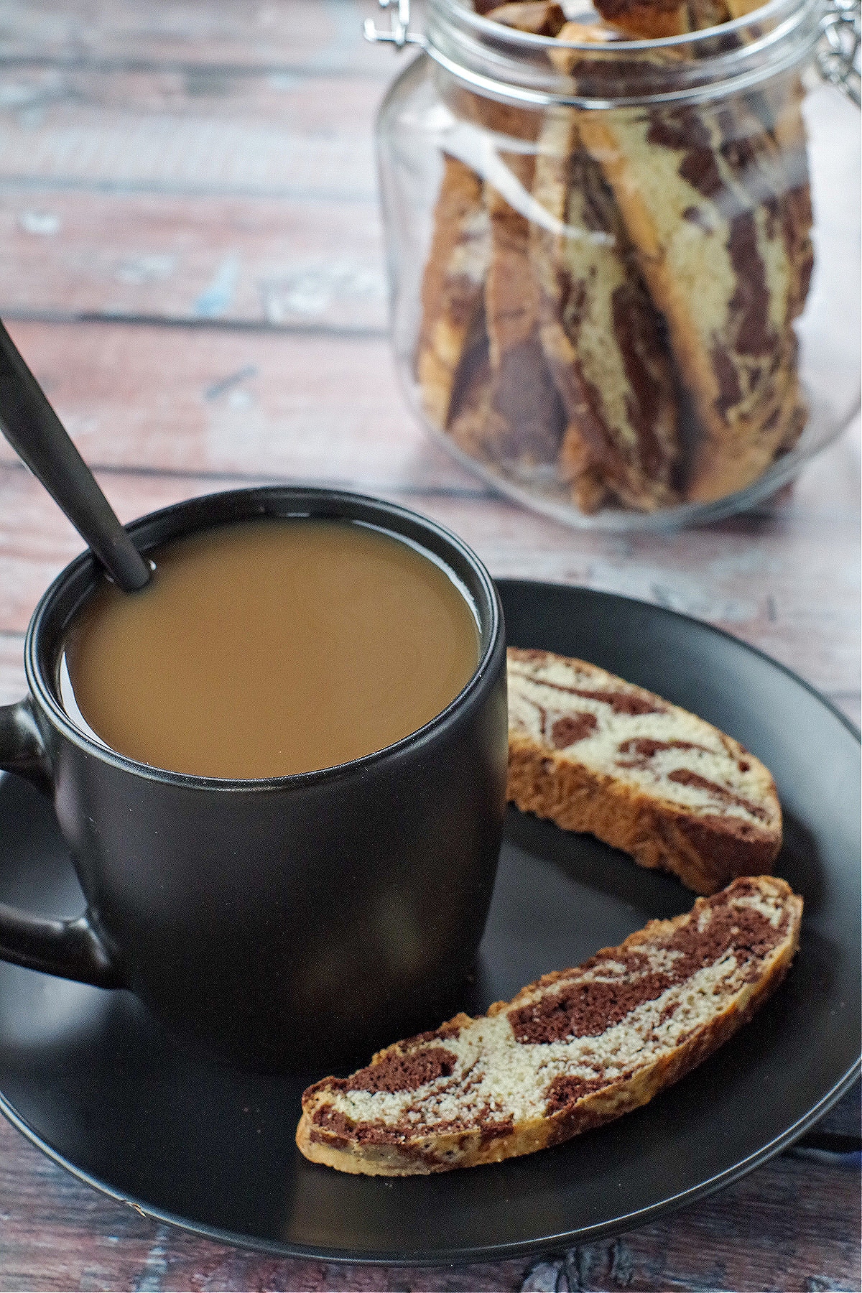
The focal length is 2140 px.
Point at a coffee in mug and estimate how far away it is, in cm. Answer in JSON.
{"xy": [270, 649], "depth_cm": 40.2}
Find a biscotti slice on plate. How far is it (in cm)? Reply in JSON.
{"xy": [559, 1046], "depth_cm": 40.7}
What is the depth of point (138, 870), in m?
0.381
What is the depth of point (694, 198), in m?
0.535
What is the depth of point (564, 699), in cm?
47.9
